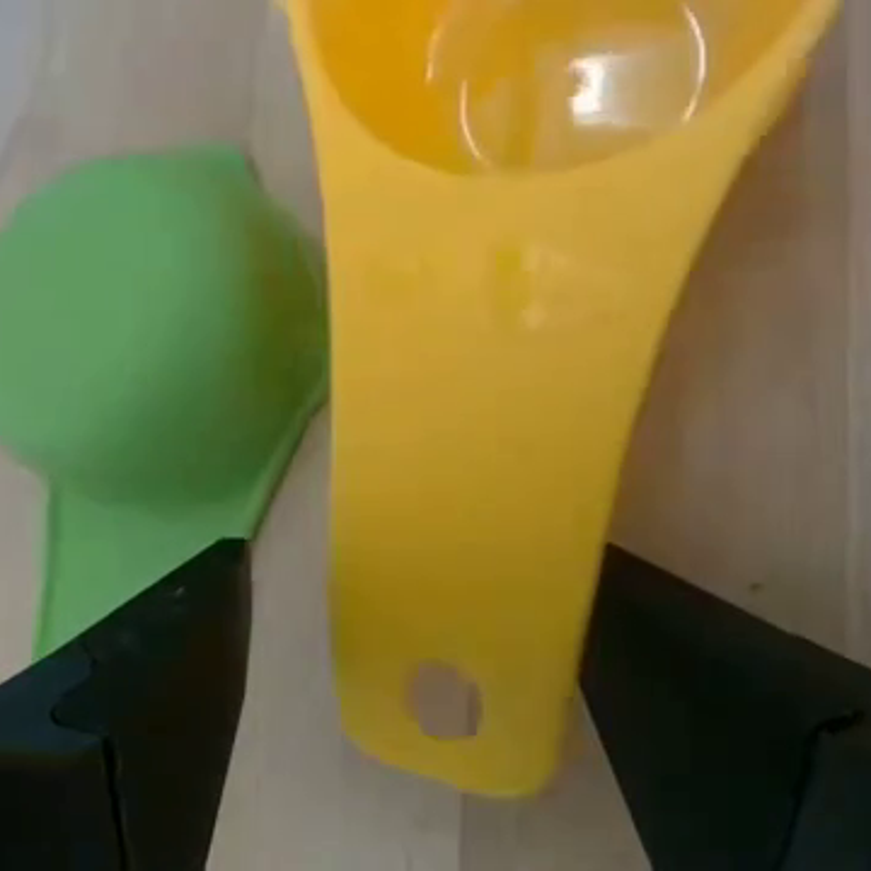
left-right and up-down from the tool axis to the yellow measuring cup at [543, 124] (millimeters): 14 to the right, 59 up
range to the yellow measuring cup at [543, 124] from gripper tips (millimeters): 62
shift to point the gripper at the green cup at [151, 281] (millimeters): 38 to the left, 39 up
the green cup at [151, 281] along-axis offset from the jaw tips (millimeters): 15
